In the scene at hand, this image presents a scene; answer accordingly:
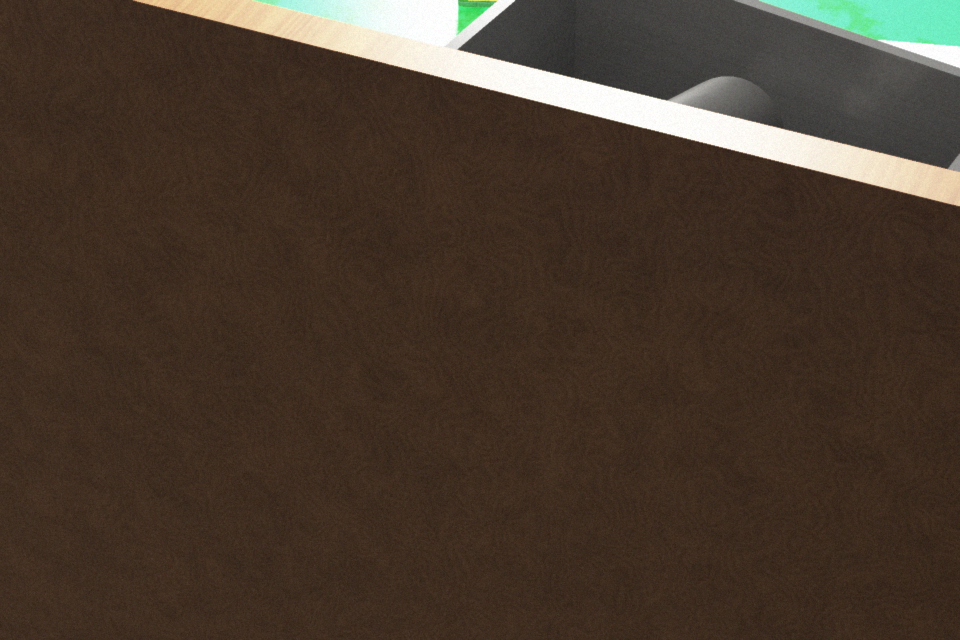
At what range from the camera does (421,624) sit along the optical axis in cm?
99.2

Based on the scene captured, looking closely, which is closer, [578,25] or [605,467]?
[605,467]

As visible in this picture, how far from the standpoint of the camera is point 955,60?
1.548m

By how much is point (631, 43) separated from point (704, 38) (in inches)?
2.81

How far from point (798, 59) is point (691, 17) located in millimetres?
93

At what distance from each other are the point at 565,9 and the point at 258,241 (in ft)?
2.090

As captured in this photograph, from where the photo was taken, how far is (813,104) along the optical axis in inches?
52.62

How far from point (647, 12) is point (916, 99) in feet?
0.751

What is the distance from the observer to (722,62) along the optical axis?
136.4 cm

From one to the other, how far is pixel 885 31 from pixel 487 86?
0.964m

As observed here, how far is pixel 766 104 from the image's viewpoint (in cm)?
125.7

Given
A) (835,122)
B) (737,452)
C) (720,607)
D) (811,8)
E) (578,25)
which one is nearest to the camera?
(737,452)

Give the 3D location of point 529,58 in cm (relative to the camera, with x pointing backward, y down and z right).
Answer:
(-138.5, -20.9, 4.0)

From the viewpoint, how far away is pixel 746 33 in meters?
1.333

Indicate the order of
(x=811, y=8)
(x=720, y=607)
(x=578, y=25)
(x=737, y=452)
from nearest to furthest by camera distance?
(x=737, y=452) < (x=720, y=607) < (x=578, y=25) < (x=811, y=8)

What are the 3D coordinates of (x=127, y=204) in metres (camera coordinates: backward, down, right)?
(-0.855, -0.057, -0.174)

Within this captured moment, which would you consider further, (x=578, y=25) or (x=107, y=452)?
(x=578, y=25)

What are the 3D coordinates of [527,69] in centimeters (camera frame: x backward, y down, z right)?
(-71.7, -10.4, 2.0)

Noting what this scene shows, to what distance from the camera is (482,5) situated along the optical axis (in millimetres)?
1623

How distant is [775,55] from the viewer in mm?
1330

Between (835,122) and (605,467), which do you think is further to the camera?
(835,122)

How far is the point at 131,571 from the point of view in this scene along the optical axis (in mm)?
1093

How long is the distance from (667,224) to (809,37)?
0.634 m
